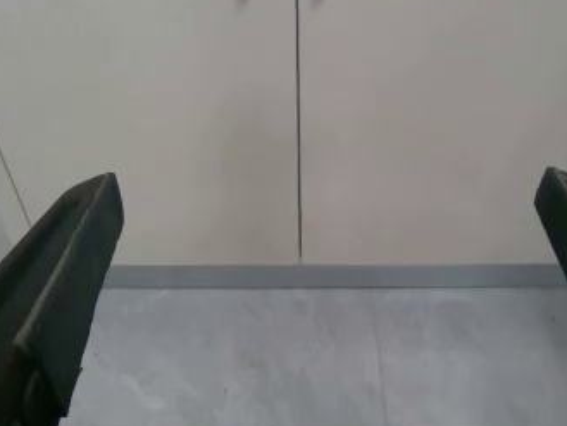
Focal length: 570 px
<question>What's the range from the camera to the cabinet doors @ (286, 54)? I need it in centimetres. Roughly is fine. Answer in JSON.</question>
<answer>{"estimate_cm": 66}</answer>
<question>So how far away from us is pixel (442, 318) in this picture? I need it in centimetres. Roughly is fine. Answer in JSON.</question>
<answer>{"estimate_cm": 95}</answer>
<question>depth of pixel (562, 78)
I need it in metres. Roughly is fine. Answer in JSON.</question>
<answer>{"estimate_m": 0.68}</answer>
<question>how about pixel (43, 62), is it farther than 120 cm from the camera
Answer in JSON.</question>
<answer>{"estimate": false}</answer>
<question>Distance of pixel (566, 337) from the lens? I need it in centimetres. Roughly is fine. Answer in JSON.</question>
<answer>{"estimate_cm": 91}</answer>
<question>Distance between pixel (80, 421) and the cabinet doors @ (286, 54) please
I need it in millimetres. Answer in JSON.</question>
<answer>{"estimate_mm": 590}</answer>
